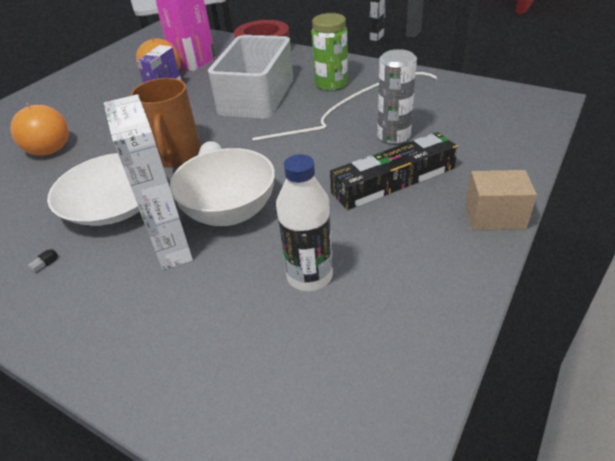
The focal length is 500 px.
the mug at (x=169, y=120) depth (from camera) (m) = 0.73
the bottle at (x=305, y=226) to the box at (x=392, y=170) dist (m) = 0.21
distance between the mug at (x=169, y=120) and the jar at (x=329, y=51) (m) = 0.32
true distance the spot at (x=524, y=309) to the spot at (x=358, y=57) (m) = 0.89
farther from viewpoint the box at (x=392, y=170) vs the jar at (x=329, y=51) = jar
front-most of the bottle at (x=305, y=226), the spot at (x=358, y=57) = bottle at (x=305, y=226)
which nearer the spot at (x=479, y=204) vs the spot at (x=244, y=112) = spot at (x=479, y=204)
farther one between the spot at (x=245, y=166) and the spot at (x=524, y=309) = spot at (x=524, y=309)
